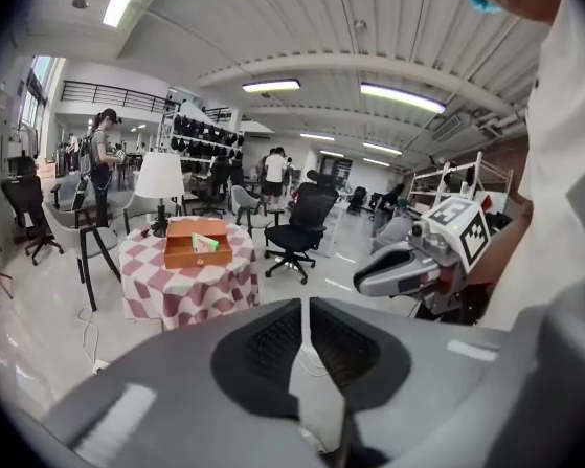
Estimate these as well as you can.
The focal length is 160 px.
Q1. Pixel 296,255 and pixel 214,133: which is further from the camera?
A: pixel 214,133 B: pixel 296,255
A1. A

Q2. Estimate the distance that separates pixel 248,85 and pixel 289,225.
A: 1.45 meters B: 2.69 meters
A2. B

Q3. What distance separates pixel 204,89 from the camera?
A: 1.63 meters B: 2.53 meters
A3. B

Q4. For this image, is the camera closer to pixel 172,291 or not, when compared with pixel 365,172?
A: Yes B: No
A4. A

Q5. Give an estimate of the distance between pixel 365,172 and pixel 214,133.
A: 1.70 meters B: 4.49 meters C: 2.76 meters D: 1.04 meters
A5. B

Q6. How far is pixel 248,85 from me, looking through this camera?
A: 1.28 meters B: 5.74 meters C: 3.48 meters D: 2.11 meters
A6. D

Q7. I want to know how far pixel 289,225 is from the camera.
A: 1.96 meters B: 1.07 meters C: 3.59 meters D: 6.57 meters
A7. A

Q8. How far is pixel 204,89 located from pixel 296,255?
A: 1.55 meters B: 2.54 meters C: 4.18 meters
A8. C

